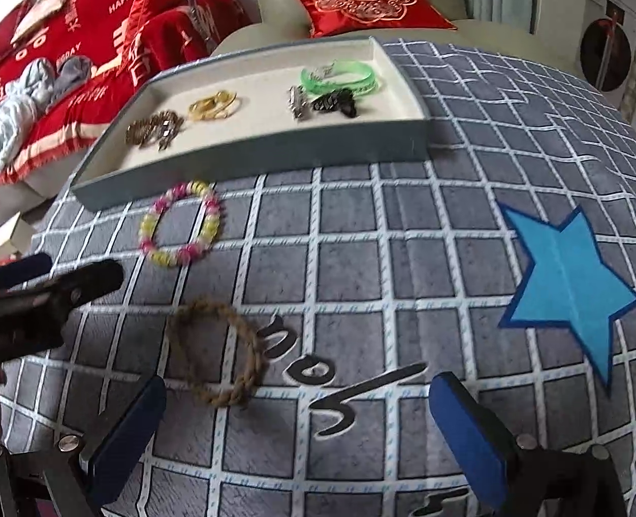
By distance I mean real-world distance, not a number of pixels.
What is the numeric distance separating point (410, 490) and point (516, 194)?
0.19 m

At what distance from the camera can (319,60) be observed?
0.32m

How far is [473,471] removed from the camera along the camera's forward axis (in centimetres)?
6.7

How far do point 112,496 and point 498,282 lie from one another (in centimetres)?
18.9

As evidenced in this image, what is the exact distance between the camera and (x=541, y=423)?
105 millimetres

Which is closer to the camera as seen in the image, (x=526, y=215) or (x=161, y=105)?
(x=526, y=215)

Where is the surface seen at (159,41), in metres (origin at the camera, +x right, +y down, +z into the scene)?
(-0.416, -0.614, 0.626)

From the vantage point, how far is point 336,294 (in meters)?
0.16

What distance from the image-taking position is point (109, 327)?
16.0cm

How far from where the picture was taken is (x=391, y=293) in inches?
6.03

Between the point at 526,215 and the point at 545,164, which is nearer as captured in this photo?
the point at 526,215

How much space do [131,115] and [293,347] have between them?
32.8 centimetres

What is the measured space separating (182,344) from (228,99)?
0.825 feet

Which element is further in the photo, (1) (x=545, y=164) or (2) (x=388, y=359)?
(1) (x=545, y=164)

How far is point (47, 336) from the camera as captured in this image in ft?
0.28

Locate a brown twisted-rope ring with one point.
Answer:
(216,352)

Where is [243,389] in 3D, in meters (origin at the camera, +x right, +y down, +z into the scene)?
(-0.034, 0.060, 0.131)

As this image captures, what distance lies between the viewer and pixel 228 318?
15.3 cm
